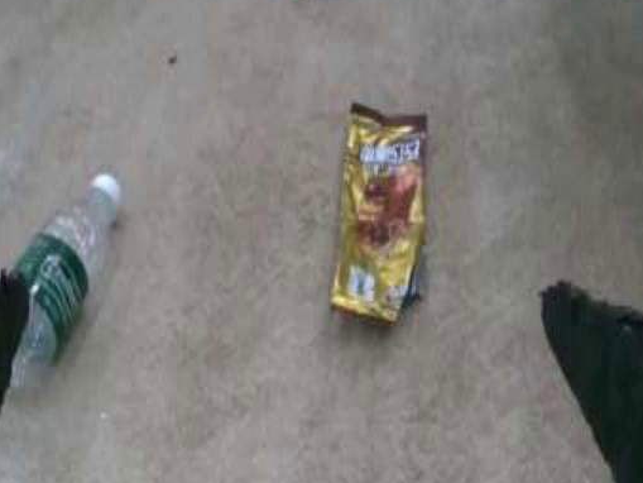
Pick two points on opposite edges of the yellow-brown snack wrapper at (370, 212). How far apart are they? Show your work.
Actual size ≈ 7.0 cm
Edge pixels: (341, 210), (424, 217)
Size in the image = √((424 - 341)² + (217 - 210)²) = 83 px
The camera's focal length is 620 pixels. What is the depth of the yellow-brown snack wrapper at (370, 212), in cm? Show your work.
Depth = focal length · actual size / size in the image = 620 · 7.0 / 83 = 52.3 cm
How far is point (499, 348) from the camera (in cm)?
44.2
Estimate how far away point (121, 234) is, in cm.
59.6
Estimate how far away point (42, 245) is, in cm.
51.0
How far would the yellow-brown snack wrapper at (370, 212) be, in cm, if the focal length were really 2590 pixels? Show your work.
Depth = focal length · actual size / size in the image = 2590 · 7.0 / 83 = 218.4 cm
